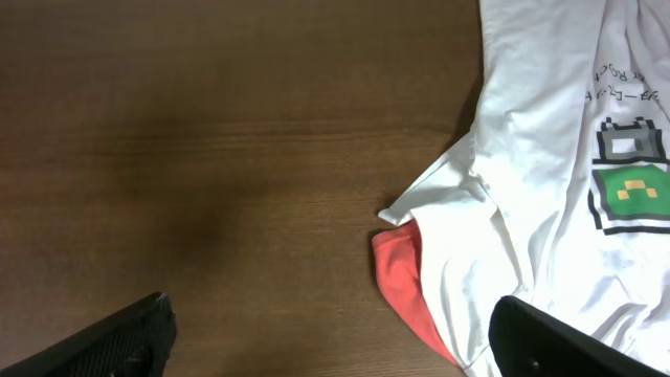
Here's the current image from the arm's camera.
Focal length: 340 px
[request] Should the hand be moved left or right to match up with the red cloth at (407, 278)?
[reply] Right
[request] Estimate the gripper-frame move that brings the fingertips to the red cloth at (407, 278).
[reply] Right 6.8 centimeters / down 13.3 centimeters / forward 17.7 centimeters
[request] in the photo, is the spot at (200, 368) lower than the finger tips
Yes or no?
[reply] Yes
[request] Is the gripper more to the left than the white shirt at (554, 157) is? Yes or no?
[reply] Yes
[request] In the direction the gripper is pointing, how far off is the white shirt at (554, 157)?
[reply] 24.9 centimeters
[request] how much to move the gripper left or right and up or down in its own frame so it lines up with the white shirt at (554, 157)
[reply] Right 22.1 centimeters / down 4.2 centimeters
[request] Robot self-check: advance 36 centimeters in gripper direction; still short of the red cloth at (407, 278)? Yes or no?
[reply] No
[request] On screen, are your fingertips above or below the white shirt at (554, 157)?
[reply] Below
